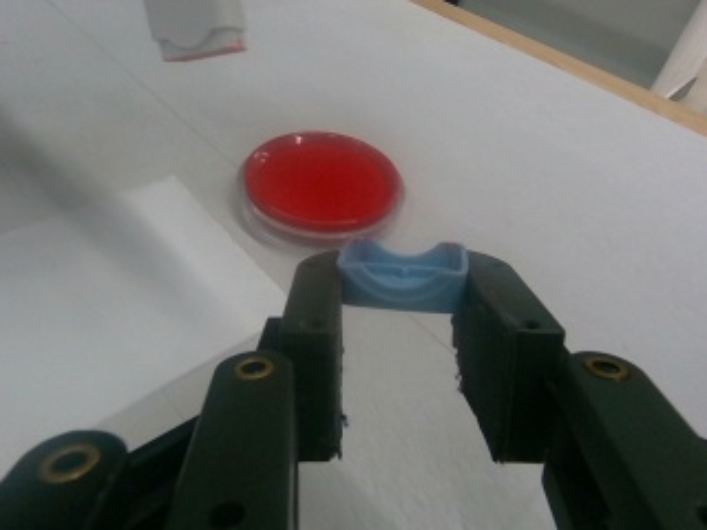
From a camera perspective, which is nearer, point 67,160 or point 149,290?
point 149,290

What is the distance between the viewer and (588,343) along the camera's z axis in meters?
0.197

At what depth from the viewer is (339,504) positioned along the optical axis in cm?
14.3

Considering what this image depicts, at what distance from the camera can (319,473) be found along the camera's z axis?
0.149 m

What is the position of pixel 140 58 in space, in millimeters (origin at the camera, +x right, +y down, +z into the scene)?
(-144, -140, 324)

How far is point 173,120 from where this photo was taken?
0.905ft

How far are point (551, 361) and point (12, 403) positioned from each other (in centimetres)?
16.3

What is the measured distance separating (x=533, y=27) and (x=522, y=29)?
4.1cm

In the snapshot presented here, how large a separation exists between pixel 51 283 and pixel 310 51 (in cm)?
25.7

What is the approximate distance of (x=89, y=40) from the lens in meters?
0.332

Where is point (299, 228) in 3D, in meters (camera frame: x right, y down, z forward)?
(-0.023, -0.016, 0.209)

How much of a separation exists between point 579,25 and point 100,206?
1694mm

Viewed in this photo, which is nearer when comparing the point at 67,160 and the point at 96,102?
the point at 67,160

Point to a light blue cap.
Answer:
(403, 277)

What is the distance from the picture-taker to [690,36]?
4.534 feet

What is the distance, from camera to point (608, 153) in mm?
309

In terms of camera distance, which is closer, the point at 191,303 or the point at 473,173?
the point at 191,303

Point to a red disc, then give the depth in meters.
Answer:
[323, 177], 0.234 meters

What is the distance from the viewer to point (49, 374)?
0.161 metres
